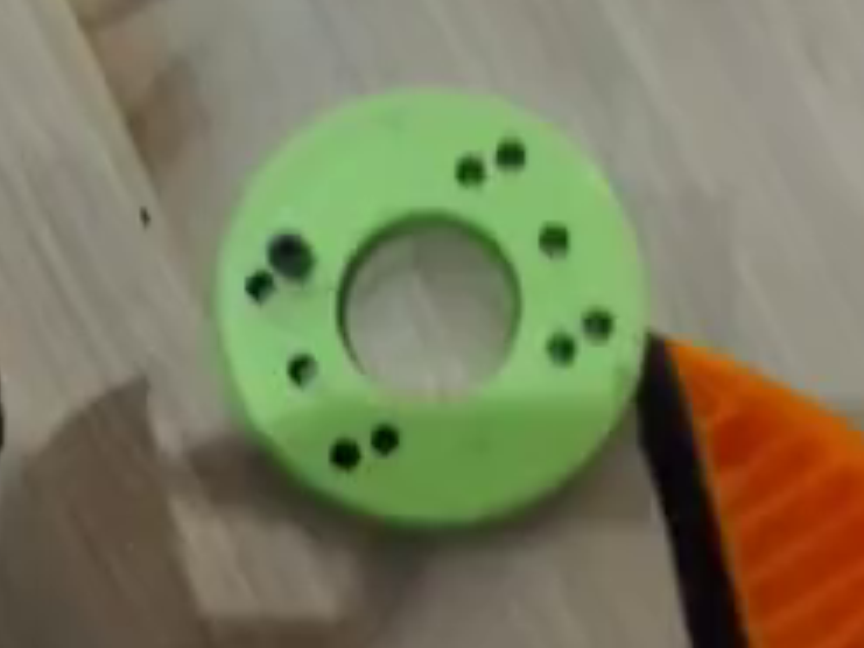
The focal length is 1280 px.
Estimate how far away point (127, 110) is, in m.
0.287
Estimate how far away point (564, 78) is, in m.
0.284
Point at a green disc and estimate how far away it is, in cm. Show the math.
Pixel: (432, 302)
Endpoints: (430, 92), (430, 523)
Span in pixels = 523 − 92 = 431 px
Real span ≈ 8.9 cm
Depth = focal length × real span / span in pixels = 1280 × 8.9 / 431 = 26.4 cm
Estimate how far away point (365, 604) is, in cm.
27.4
